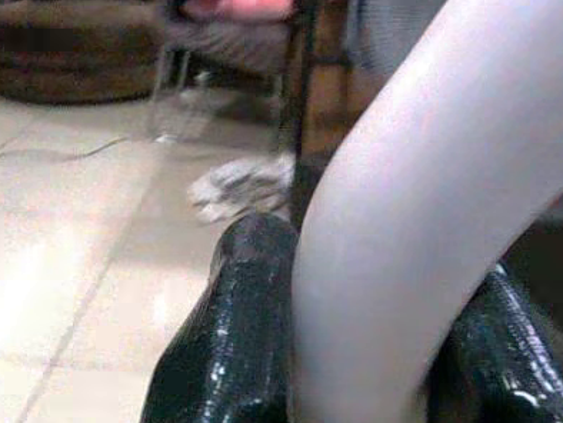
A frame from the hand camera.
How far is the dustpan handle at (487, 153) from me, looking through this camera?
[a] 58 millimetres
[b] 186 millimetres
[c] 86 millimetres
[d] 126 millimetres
[a]
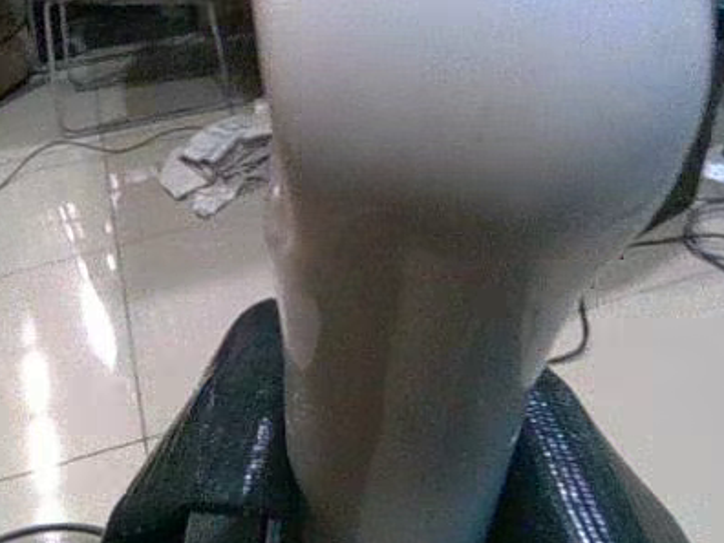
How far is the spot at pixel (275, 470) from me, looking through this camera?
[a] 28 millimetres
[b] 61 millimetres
[b]
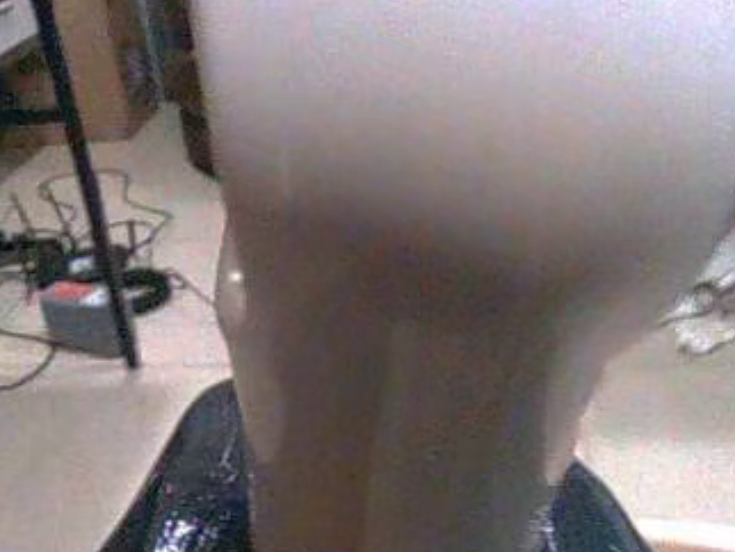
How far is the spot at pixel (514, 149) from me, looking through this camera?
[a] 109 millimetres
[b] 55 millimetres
[b]
